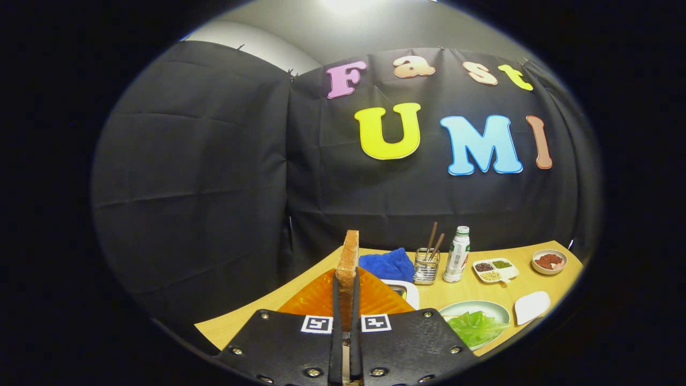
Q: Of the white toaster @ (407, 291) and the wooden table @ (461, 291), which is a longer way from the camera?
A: the wooden table
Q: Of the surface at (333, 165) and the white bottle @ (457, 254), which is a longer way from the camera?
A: the surface at (333, 165)
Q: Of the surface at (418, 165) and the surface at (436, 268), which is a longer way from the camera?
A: the surface at (418, 165)
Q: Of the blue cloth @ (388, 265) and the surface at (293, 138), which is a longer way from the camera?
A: the surface at (293, 138)
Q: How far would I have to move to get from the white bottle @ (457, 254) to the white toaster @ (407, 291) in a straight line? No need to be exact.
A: 11 in
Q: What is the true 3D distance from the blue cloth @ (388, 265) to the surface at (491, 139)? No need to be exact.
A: 28 in
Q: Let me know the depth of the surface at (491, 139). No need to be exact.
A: 20 in
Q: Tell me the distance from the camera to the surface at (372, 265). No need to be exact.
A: 20 in
